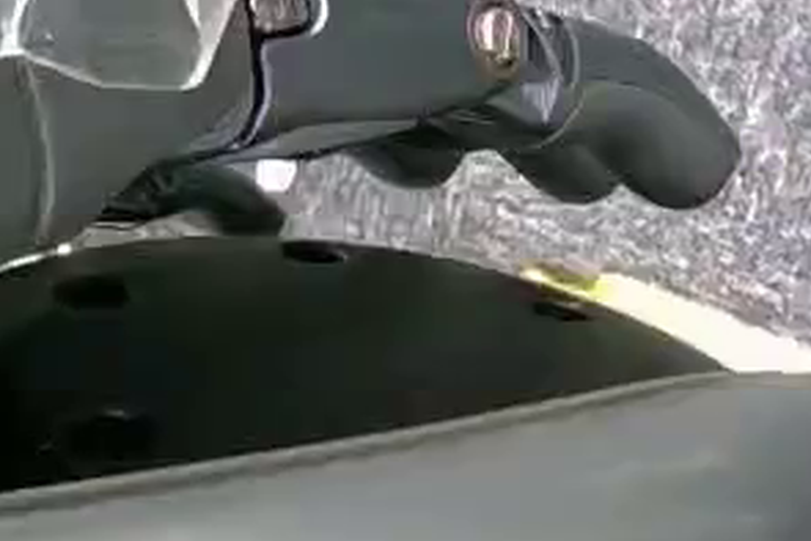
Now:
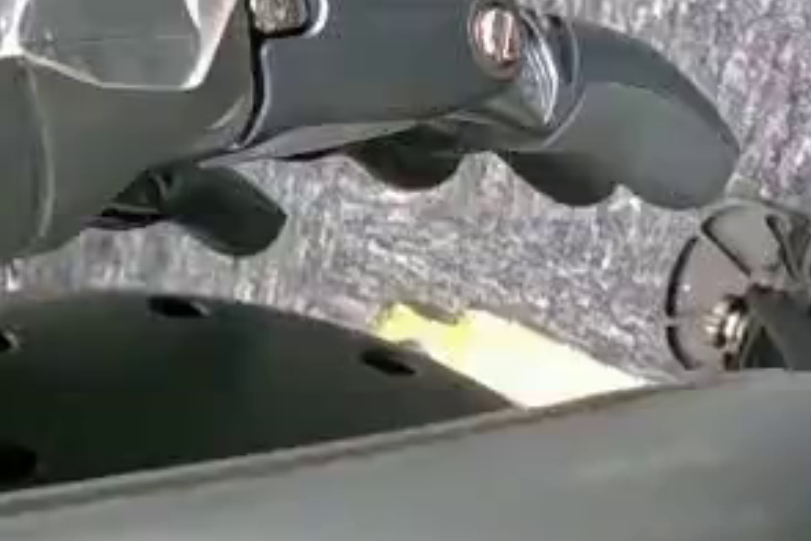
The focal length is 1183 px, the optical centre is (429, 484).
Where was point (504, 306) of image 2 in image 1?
[640, 267]
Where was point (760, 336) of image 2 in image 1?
out of view
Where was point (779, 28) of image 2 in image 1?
out of view
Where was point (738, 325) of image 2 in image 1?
out of view
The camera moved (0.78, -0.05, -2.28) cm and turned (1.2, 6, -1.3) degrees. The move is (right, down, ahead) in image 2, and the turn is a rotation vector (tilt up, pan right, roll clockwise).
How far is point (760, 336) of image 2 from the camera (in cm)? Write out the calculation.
Same point in image 1: out of view, so can't triangulate
Depth ~ 49.7 cm
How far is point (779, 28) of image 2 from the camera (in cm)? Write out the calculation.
Same point in image 1: out of view, so can't triangulate
Depth ~ 56.3 cm
